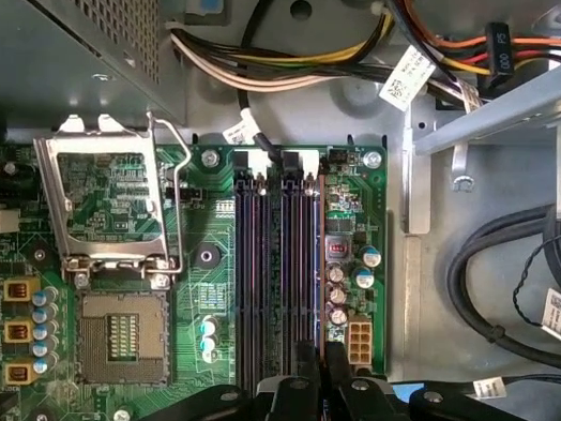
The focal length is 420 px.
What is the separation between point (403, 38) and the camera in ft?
0.620

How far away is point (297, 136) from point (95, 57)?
0.106 metres

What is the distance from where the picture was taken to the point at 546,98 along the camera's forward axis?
9.4 centimetres

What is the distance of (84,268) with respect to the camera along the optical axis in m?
0.185

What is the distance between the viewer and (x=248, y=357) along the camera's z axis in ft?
0.602

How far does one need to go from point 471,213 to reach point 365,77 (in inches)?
3.27

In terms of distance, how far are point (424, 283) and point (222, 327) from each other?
0.099 m

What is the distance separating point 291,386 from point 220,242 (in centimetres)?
8.8

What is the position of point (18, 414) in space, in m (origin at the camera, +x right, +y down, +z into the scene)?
(-0.119, 0.092, 0.190)

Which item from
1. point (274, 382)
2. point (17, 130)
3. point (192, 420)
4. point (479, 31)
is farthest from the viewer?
point (17, 130)

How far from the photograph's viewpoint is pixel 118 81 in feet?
0.415

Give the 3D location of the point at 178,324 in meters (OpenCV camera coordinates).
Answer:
(-0.046, 0.051, 0.190)

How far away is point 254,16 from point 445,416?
0.582 ft

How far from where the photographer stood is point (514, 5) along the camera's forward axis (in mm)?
154

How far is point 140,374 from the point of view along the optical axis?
188 mm

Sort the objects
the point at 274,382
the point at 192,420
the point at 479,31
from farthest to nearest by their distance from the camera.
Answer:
1. the point at 479,31
2. the point at 274,382
3. the point at 192,420

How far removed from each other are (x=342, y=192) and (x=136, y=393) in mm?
130

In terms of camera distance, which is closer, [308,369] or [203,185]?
[308,369]

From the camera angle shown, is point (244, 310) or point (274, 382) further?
point (244, 310)

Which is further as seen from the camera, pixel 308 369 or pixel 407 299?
pixel 407 299

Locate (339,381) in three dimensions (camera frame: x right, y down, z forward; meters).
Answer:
(0.017, 0.049, 0.119)

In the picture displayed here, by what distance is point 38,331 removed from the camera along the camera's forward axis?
181 millimetres

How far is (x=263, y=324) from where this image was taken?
18.4 cm
